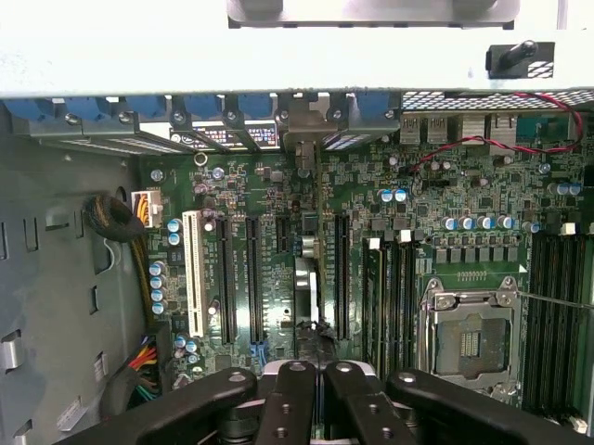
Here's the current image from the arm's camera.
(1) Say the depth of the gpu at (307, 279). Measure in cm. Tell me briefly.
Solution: 19cm, roughly.
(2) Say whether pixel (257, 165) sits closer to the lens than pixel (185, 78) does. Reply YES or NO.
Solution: NO
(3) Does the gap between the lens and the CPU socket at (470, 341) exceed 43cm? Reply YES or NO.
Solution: NO
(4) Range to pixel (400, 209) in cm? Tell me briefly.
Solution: 25cm.
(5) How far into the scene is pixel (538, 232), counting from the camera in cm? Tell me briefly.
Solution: 26cm from the camera.
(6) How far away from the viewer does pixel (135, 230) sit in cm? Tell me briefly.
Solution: The depth is 21cm.
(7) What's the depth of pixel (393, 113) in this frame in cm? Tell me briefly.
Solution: 14cm.
